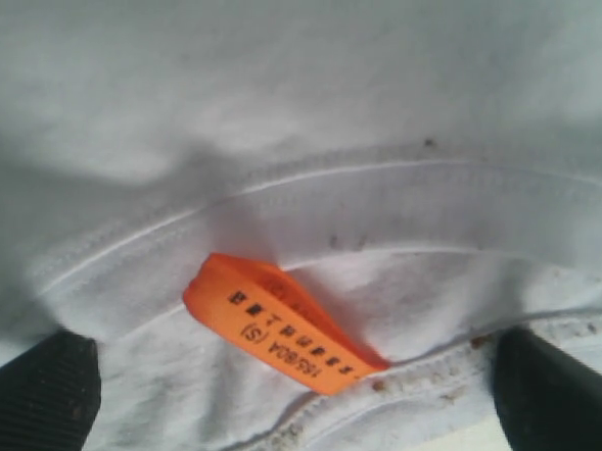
how much left or right till im lined up with the orange size tag seen at [281, 328]
[mm] No need to be exact. Answer: left: 3 millimeters
To line the hand up with the collar seen at [382, 214], how far left or right, and how far up or down (mm)? No need to be exact. Answer: right: 16 millimeters, then up: 41 millimeters
